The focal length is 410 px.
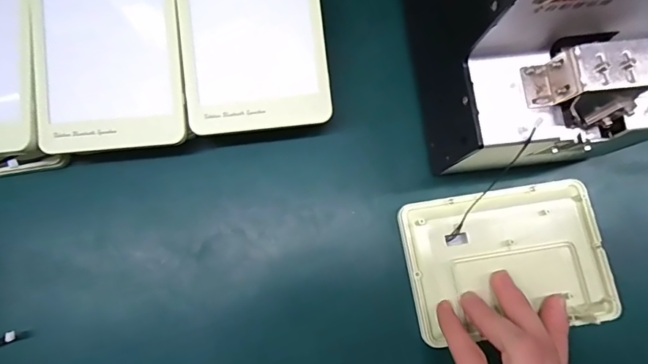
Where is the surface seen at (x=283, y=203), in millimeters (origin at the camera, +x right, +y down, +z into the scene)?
(-31, 16, 304)

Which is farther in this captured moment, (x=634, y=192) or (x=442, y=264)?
(x=634, y=192)

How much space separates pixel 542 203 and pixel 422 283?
101 mm

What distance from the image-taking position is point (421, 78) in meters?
0.315

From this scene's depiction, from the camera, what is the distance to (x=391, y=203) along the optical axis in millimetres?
310

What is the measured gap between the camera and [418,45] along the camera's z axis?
32.0 centimetres

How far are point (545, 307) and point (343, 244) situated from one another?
138 millimetres

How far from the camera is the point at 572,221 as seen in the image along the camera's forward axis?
11.81 inches

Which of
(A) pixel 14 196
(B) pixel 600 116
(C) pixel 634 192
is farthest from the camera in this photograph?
(C) pixel 634 192

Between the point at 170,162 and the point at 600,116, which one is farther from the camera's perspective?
the point at 170,162

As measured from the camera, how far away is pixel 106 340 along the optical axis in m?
0.276

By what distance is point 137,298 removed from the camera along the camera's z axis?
0.914 ft

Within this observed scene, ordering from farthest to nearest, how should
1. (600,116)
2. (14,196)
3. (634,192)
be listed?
(634,192) → (14,196) → (600,116)

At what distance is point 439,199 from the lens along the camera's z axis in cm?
30.5

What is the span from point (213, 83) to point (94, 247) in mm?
147

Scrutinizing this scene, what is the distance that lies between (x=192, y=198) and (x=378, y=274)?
5.84 inches

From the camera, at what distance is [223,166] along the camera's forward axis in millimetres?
304

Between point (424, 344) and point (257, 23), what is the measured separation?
254mm

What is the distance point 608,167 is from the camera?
0.331 metres

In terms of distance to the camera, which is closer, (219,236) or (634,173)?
(219,236)

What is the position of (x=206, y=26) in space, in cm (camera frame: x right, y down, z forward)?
(-8.3, -10.9, 28.4)

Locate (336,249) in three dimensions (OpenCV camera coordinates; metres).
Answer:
(0.008, 0.050, 0.306)

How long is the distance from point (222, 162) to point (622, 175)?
300 mm
